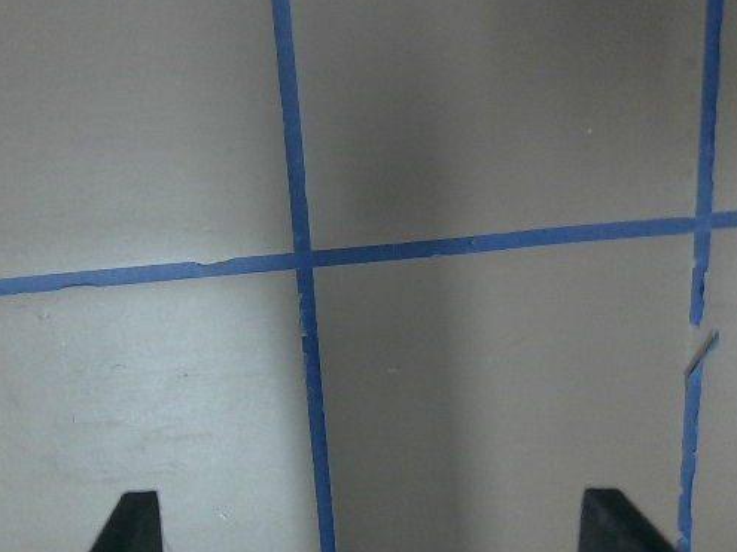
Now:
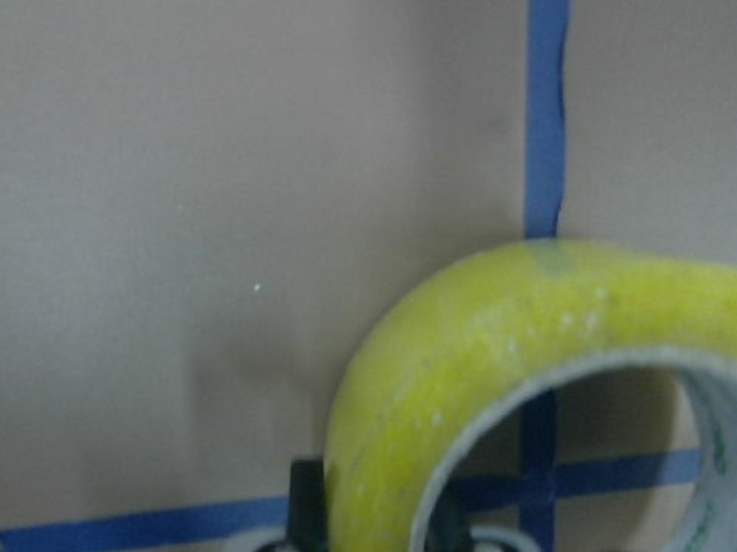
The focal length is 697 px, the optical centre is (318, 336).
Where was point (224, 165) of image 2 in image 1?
[579, 81]
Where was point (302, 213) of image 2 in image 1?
[609, 100]
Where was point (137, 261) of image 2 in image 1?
[542, 121]
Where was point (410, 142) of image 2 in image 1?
[654, 69]
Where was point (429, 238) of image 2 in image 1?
[660, 110]
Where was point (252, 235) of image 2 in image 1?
[588, 110]
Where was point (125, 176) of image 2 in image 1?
[541, 86]
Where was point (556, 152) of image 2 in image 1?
[715, 72]
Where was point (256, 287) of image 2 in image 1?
[588, 132]
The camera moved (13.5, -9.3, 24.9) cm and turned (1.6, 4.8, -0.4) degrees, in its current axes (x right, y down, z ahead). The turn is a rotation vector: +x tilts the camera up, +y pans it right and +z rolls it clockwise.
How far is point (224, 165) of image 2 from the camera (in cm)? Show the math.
Match in image 1: (579, 81)
Lens distortion: small
Corrected for the turn = (579, 81) rotated by (-1.6, -4.8, 0.4) degrees = (514, 111)
Disparity in x = 514 - 224 = 290 px
Pixels from centre = 514 - 318 = 196 px
Depth = (focal length * move right - pixels from centre * move ahead) / disparity = (697 * 13.5 - 196 * 24.9) / 290 = (9409.5 - 4880.4) / 290 = 4529.1 / 290 = 15.6 cm
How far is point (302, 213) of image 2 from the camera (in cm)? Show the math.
Match in image 1: (609, 100)
Lens distortion: small
Corrected for the turn = (609, 100) rotated by (-1.6, -4.8, 0.4) degrees = (542, 130)
Disparity in x = 542 - 302 = 240 px
Pixels from centre = 542 - 318 = 224 px
Depth = (focal length * move right - pixels from centre * move ahead) / disparity = (697 * 13.5 - 224 * 24.9) / 240 = (9409.5 - 5577.6) / 240 = 3831.9 / 240 = 16.0 cm
